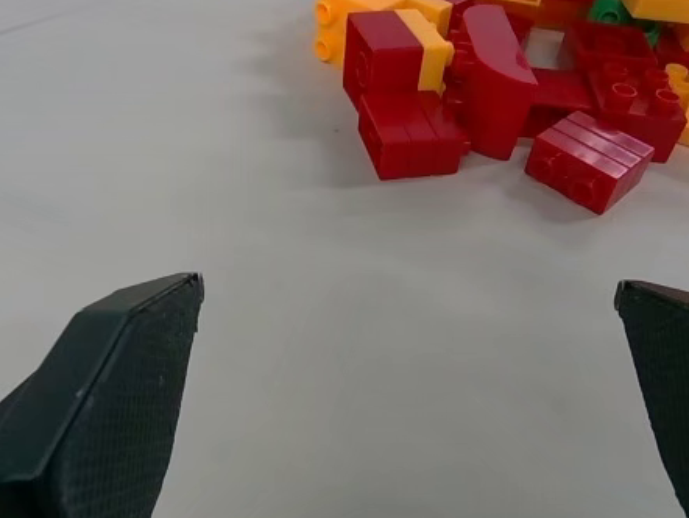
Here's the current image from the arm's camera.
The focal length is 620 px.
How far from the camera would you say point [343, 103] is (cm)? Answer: 25.0
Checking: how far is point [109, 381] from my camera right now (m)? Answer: 0.067
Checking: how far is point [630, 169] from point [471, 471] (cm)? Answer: 12.2
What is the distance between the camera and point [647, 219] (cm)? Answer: 20.8
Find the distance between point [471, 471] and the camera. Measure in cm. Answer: 13.2
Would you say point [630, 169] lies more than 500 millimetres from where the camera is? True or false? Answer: False.
